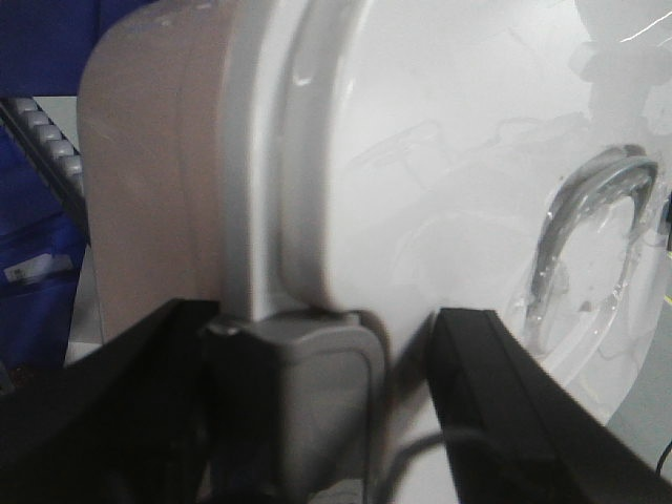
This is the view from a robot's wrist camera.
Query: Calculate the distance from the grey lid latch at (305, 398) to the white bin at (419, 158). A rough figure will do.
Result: ~2 inches
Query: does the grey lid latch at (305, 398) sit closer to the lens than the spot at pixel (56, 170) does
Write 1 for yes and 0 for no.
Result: 1
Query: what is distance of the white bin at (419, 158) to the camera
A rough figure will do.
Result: ~4 inches
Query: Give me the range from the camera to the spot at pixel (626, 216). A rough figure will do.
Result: ~7 inches
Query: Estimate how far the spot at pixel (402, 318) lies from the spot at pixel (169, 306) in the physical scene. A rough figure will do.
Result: ~2 inches
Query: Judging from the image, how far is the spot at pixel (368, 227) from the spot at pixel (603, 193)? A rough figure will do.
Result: ~4 inches
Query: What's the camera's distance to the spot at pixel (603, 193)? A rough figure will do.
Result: ~6 inches
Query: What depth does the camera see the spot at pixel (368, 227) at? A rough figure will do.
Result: ~4 inches
